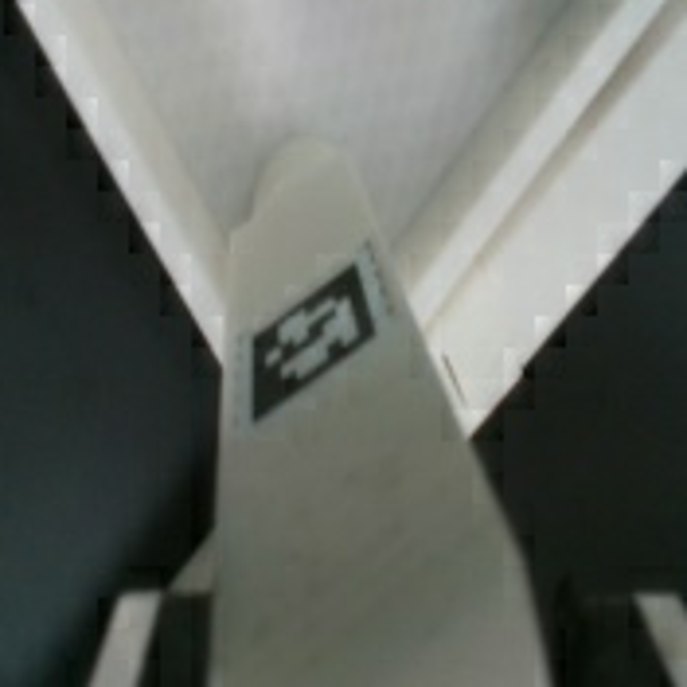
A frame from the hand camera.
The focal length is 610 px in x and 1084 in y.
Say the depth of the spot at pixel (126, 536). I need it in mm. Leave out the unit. 201
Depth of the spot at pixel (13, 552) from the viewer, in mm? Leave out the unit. 199
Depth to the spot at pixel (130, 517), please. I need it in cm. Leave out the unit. 19.9
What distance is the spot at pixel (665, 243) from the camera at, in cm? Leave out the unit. 19.3
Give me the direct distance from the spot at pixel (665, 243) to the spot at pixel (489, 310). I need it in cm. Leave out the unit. 6.9
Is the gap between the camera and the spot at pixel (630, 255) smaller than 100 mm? No.
